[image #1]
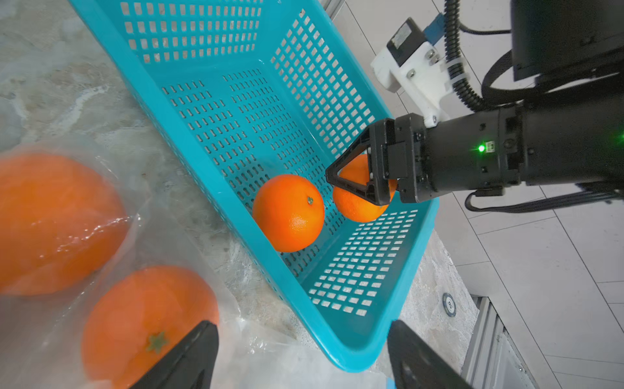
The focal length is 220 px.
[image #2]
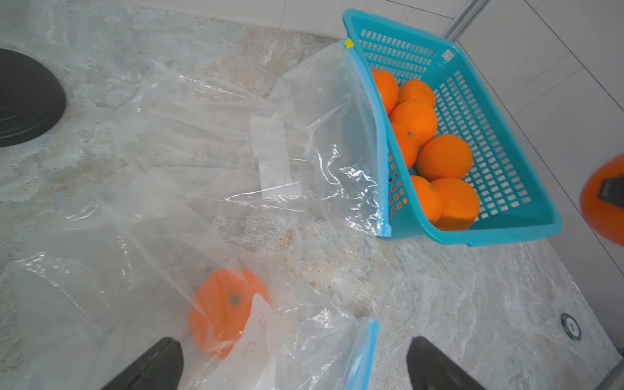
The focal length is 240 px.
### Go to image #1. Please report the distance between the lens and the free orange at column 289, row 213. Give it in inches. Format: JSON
{"answer_in": 7.9}

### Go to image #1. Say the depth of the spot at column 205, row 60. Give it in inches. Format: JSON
{"answer_in": 10.6}

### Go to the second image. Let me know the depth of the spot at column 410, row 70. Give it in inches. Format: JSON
{"answer_in": 19.2}

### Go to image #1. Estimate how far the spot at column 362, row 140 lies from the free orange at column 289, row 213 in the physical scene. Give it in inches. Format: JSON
{"answer_in": 3.7}

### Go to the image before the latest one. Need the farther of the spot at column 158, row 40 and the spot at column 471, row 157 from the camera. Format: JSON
{"answer": "spot at column 158, row 40"}

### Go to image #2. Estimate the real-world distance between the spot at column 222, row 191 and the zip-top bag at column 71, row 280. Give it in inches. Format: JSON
{"answer_in": 6.0}

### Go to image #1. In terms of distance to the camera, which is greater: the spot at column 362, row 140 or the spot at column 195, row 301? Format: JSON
{"answer": "spot at column 362, row 140"}

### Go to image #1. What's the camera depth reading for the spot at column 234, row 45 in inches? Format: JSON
{"answer_in": 11.4}

